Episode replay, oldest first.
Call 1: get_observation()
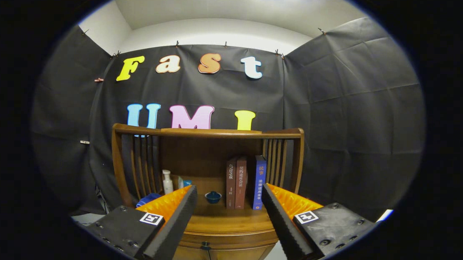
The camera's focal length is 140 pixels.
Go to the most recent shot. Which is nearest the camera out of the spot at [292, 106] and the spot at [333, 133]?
The spot at [333, 133].
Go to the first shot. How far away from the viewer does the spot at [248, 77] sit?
109.9 cm.
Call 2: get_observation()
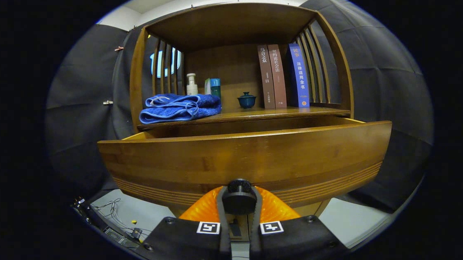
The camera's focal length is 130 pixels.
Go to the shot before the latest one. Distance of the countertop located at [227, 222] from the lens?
39.2 cm.
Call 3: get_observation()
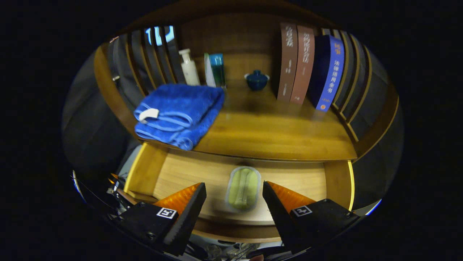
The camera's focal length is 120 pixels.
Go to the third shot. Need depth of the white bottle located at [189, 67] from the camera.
28.1 cm.
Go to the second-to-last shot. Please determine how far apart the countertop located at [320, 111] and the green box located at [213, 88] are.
36.6 cm.
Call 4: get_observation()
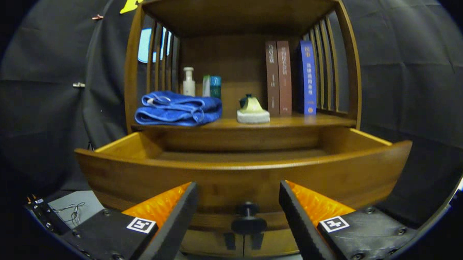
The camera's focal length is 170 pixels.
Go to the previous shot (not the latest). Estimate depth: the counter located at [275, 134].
22.6 cm.
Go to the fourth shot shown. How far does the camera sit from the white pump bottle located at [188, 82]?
53.7 cm.
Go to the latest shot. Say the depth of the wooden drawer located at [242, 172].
14.8 cm.
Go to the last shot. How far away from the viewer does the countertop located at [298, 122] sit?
35.7 cm.
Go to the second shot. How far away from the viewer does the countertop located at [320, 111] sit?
24.3 cm.
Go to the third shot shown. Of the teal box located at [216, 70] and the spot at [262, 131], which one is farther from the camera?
The teal box located at [216, 70].
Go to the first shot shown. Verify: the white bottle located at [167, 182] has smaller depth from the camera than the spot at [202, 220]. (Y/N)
N.
